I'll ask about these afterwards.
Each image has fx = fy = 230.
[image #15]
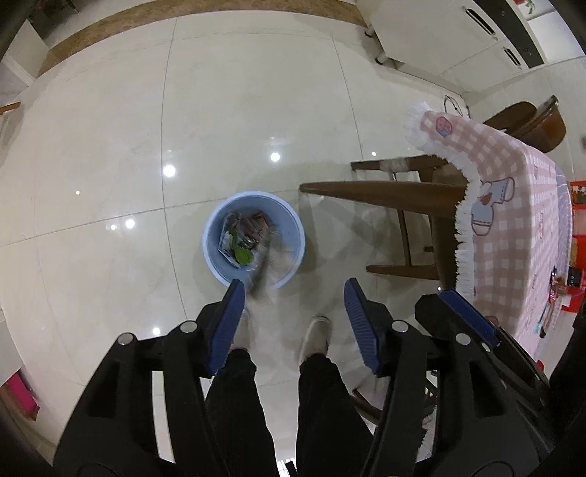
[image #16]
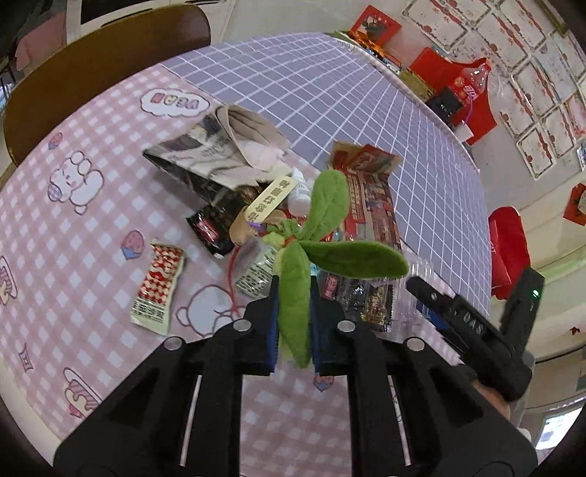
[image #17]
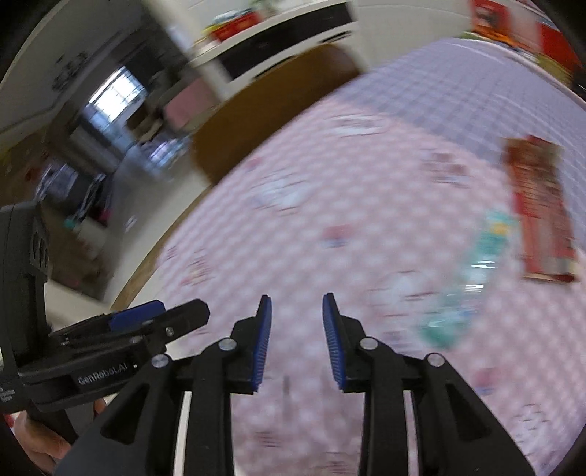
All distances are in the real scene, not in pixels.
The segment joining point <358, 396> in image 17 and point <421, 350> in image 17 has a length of 7 centimetres.
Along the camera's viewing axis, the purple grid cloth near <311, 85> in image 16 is 36 centimetres out.
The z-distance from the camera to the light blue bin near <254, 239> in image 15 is 71 centimetres.
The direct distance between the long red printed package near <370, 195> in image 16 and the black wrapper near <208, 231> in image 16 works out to 20 centimetres.
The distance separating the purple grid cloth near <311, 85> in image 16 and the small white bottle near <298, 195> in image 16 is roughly 28 centimetres.
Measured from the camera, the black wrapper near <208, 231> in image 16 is 18 centimetres away.
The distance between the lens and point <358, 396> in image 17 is 16 centimetres.
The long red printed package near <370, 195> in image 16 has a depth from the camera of 28 centimetres.
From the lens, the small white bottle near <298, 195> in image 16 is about 22 centimetres away.
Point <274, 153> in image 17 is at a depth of 34 centimetres.
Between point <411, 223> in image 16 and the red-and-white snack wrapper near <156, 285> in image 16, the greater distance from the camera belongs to point <411, 223> in image 16.
